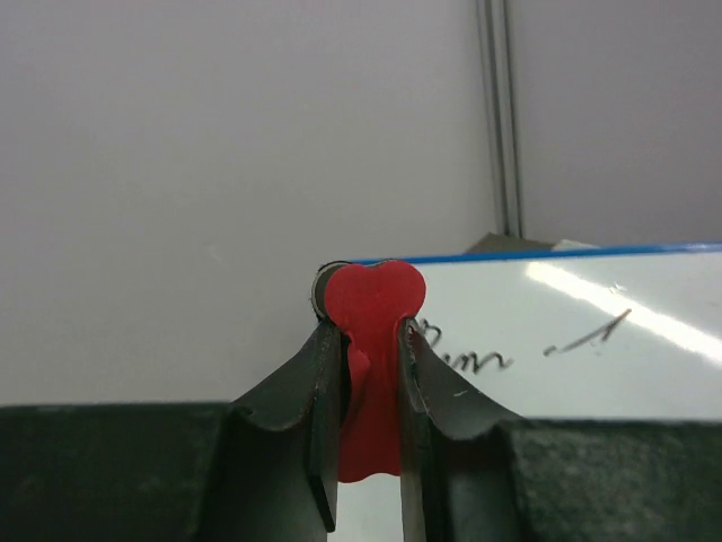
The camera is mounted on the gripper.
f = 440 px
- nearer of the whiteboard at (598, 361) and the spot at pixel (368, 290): spot at pixel (368, 290)
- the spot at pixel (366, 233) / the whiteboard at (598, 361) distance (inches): 11.7
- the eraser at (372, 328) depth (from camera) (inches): 5.2
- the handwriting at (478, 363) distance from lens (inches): 10.8
